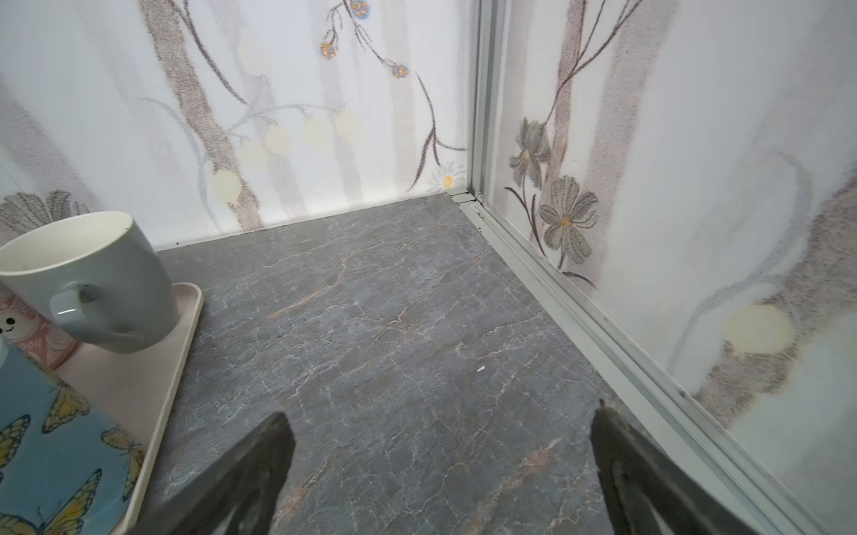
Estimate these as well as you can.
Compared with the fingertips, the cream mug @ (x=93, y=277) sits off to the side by 25.2 cm left.
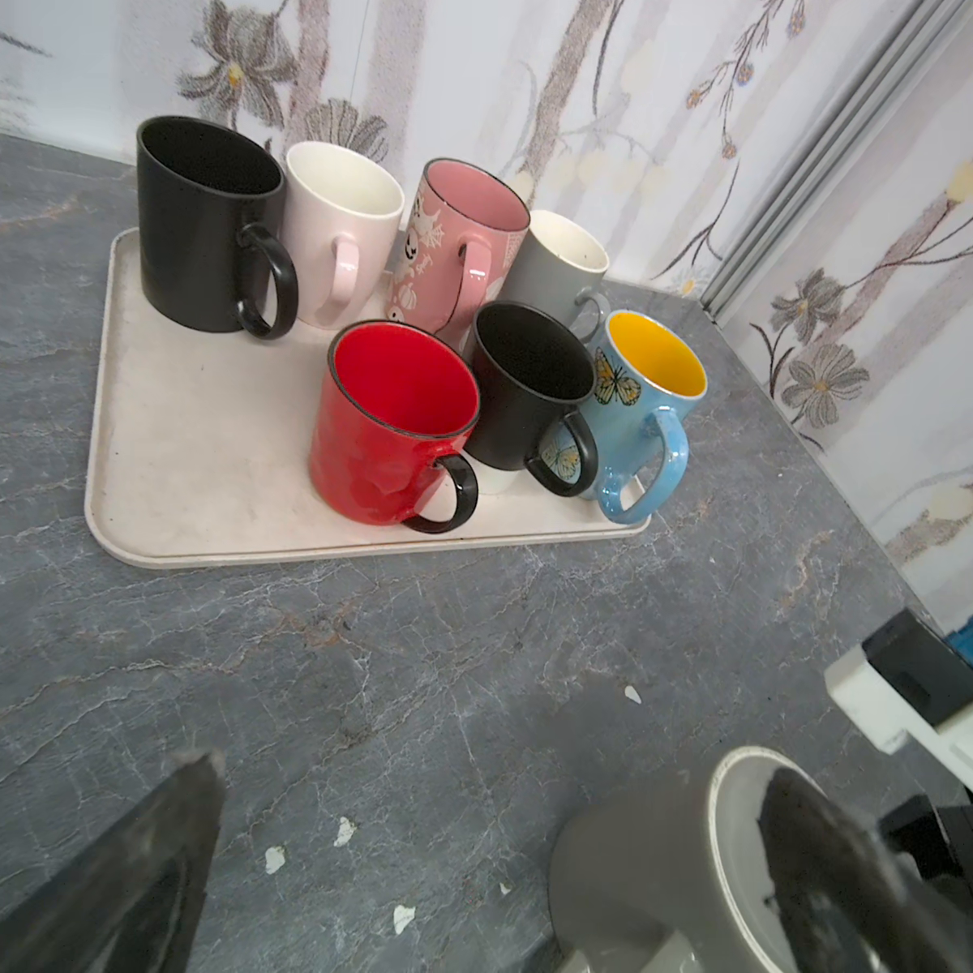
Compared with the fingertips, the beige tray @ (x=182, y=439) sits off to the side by 17.8 cm left.
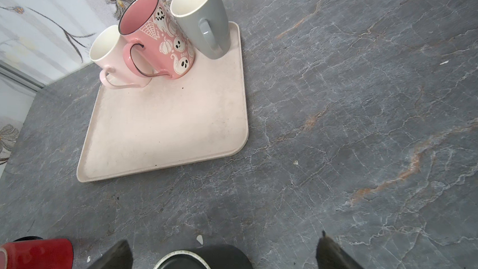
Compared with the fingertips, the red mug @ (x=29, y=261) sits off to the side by 29.7 cm left.
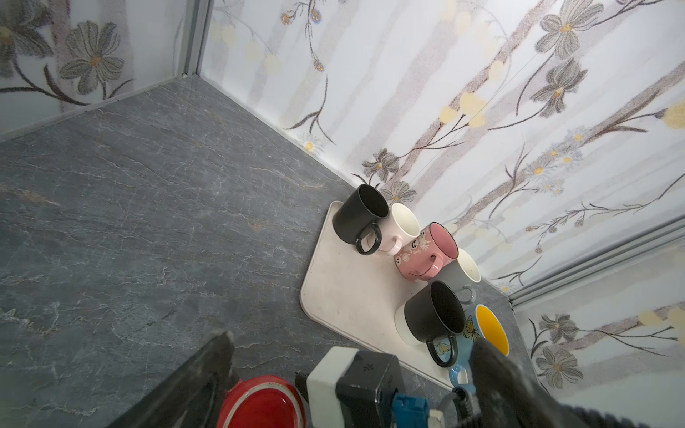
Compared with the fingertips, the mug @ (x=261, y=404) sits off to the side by 7.7 cm left.
